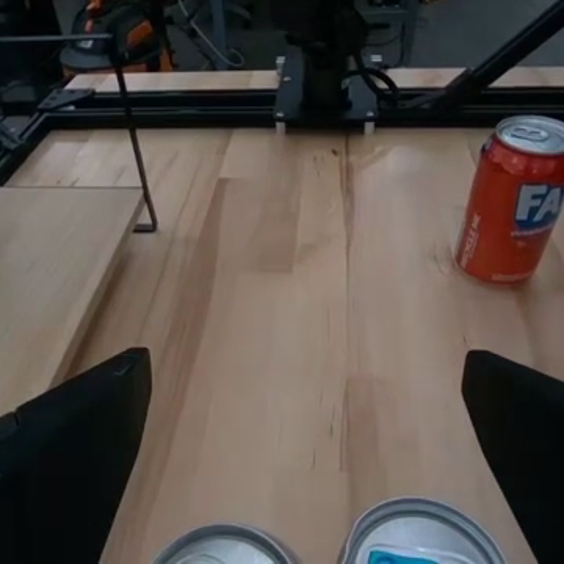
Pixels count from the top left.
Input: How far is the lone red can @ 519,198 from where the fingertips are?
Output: Around 30.8 centimetres to the lone red can @ 519,198.
